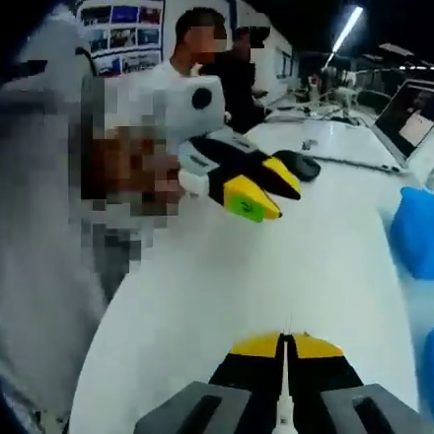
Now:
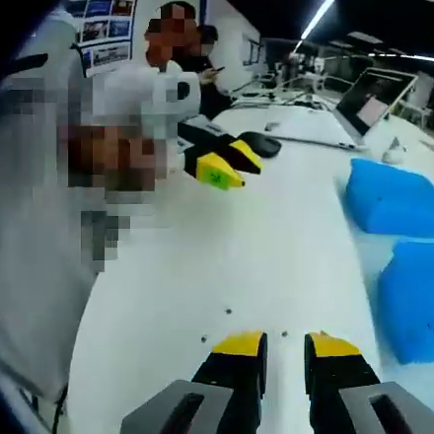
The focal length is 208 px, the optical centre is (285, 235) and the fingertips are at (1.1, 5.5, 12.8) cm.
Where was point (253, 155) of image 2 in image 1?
[291, 177]
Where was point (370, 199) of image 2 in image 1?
[424, 238]
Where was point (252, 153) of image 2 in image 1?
[288, 174]
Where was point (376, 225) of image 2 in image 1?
[429, 269]
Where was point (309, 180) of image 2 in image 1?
[352, 210]
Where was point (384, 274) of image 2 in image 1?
out of view
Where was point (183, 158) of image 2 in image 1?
[208, 181]
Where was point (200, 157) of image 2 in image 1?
[228, 181]
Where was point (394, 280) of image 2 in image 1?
out of view
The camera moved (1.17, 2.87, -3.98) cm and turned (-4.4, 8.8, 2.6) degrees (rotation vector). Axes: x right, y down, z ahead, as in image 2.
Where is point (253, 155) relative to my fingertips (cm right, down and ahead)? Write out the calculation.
In image 1: (291, 177)
Lens distortion: too large to triangulate
Depth by eye ≈ 22.2 cm
Right of the camera ≈ -3.6 cm
Down from the camera ≈ -9.1 cm
Offset = (right, down, depth) − fingertips = (-3.6, -9.1, 22.2) − (1.1, 5.5, 12.8) = (-4.7, -14.6, 9.4) cm
Between the fingers? no
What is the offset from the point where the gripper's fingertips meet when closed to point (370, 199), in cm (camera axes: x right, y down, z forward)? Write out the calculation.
In image 1: (424, 238)
Lens distortion: too large to triangulate
Depth by eye ≈ 25.1 cm
Right of the camera ≈ 11.0 cm
Down from the camera ≈ -4.6 cm
Offset = (right, down, depth) − fingertips = (11.0, -4.6, 25.1) − (1.1, 5.5, 12.8) = (9.9, -10.1, 12.3) cm
Between the fingers? no
